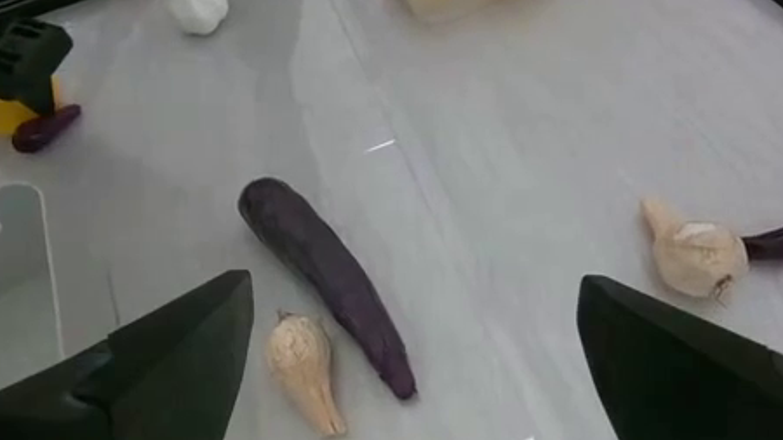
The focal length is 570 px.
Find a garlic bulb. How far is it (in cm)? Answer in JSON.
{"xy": [700, 253], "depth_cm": 28.4}
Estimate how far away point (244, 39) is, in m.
0.511
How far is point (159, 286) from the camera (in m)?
0.373
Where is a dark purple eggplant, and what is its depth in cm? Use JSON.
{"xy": [282, 218], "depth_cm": 34.0}
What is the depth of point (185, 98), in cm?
47.8
